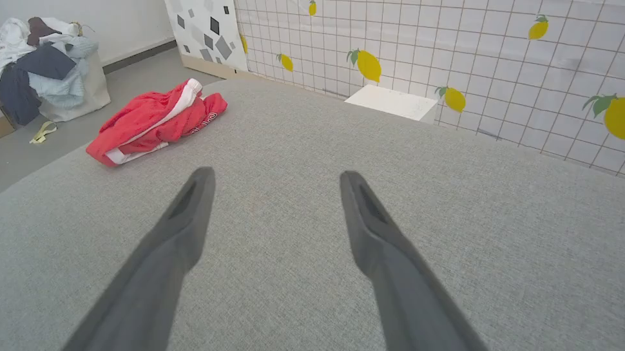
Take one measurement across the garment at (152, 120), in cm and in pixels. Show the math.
Physical size ≈ 19.3 cm
Opposite edges: (86, 149), (215, 93)
Size in pixels = √((215 - 86)² + (149 - 93)²) = 141 px
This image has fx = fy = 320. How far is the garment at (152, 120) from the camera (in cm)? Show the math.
Distance = focal length × physical size / size in pixels = 320 × 19.3 / 141 = 43.8 cm
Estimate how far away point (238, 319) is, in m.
0.233
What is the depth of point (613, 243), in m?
0.240
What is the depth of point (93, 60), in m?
1.484
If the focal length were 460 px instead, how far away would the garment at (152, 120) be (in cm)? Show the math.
Distance = focal length × physical size / size in pixels = 460 × 19.3 / 141 = 63.0 cm
